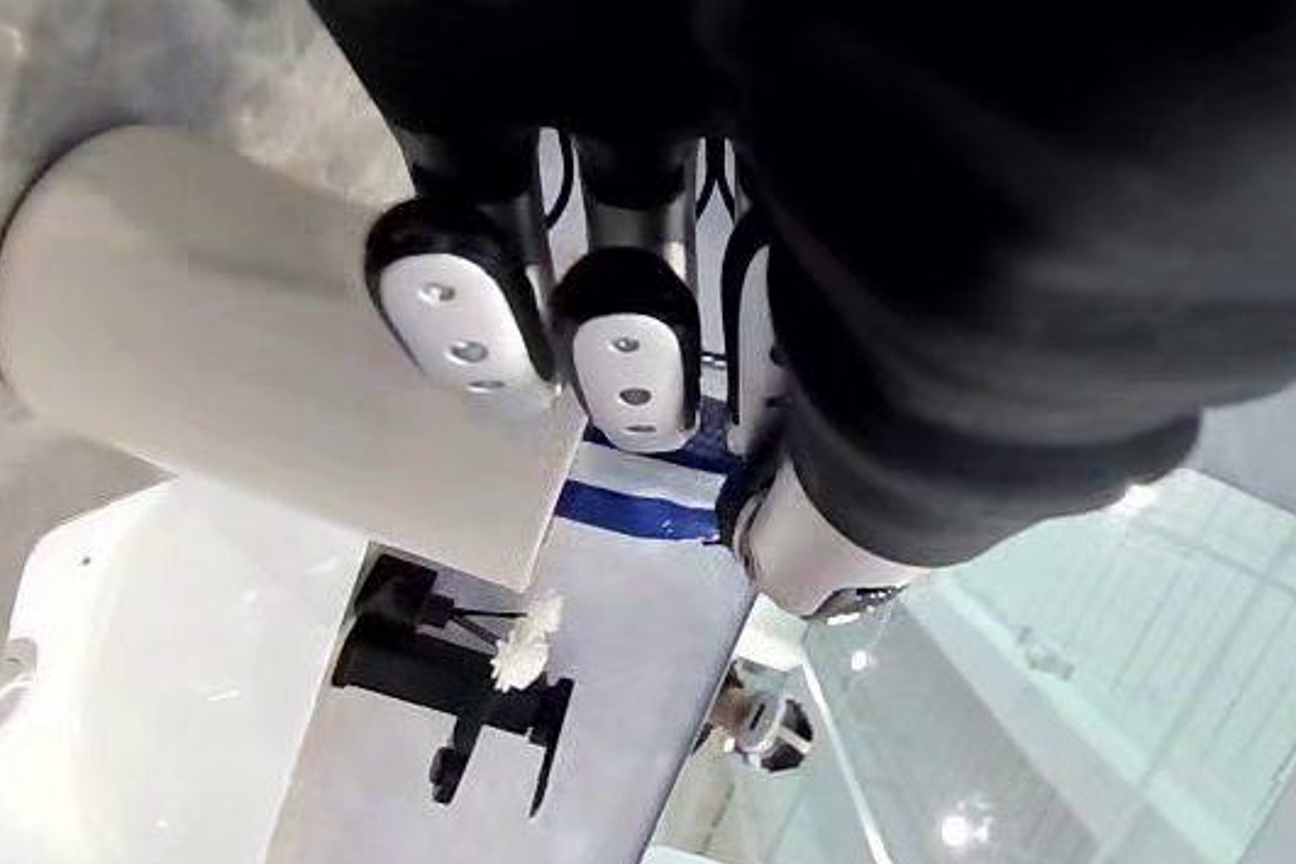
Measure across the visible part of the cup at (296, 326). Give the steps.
Real size ≈ 6.7 cm
Endpoints: (238, 487), (343, 198)
Apparent size = √((343 − 238)² + (487 − 198)²) = 307 px
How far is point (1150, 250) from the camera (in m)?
0.051
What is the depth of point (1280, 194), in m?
0.047
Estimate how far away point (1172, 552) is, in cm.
75.4
